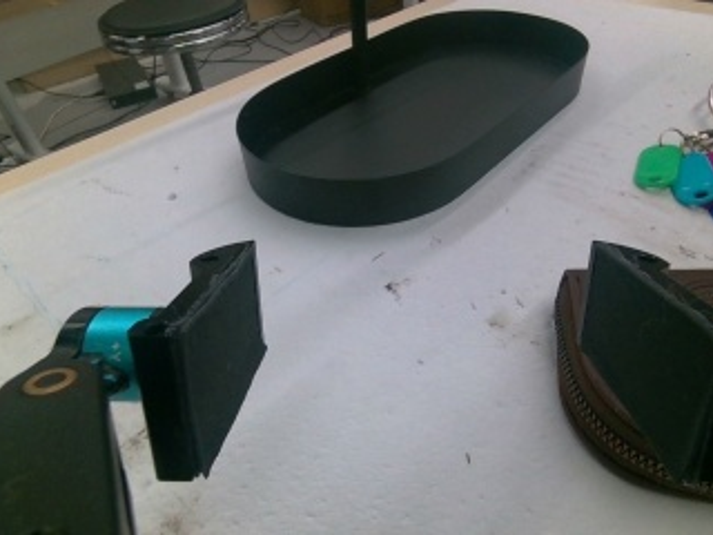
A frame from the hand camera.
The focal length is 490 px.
Q: what is distance of the point at <406, 500> to the camera
A: roughly 158 mm
Q: If I drew a straight line from the point at <172, 344> to the point at <682, 108>, how long would it be?
A: roughly 386 mm
Q: In this photo, does the point at <491, 444> lie less than 80 mm from the point the shot was taken from? Return a boolean.
A: false
Q: Q: distance between the point at <491, 444> and the point at <170, 484>?
A: roughly 113 mm
Q: Given the point at <172, 344> and the point at <317, 166>, return the one farther from the camera.
A: the point at <317, 166>
Q: What depth would a depth sensor at the camera report for the point at <529, 261>?
A: roughly 233 mm
